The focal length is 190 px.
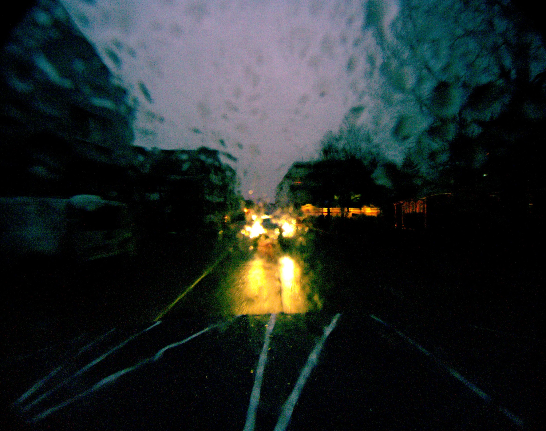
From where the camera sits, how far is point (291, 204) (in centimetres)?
4057

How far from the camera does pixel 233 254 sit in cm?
831

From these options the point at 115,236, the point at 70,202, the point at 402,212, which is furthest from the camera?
the point at 402,212

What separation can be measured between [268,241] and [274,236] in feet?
1.25

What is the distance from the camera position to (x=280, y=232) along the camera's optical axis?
30.2ft

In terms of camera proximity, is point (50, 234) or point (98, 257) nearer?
point (50, 234)

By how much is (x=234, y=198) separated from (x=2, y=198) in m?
26.7

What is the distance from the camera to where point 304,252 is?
816cm

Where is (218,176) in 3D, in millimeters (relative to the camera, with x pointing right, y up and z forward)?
(-6917, 5196, 23913)

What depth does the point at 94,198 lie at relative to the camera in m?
8.41

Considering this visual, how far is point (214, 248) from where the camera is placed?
363 inches

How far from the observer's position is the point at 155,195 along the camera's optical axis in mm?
19400

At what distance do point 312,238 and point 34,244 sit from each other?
36.8 ft

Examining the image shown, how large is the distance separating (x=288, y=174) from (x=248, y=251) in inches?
1447

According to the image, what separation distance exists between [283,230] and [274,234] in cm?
59

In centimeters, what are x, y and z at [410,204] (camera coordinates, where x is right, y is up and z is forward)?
(840, 82, 1185)

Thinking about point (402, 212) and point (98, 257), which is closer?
point (98, 257)

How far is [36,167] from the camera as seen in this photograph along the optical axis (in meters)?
6.50

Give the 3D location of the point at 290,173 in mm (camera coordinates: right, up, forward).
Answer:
(3745, 10091, 43439)

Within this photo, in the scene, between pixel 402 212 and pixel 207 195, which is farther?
pixel 207 195

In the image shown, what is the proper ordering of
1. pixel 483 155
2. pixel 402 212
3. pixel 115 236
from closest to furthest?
pixel 115 236
pixel 483 155
pixel 402 212

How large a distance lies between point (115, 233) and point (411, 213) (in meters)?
14.2

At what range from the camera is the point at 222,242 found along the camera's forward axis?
11.1 metres
